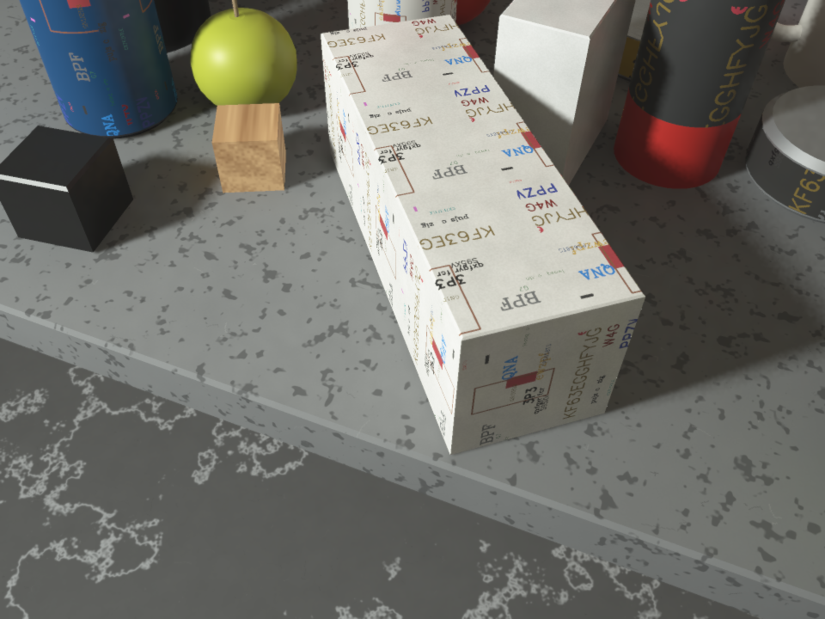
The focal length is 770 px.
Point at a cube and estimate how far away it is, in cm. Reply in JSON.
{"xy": [64, 187], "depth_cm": 35.4}
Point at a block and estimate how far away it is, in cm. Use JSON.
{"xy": [249, 147], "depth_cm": 39.6}
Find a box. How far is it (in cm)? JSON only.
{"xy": [562, 70], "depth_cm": 35.5}
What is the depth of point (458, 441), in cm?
30.4
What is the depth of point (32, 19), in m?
0.396
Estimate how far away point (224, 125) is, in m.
0.401
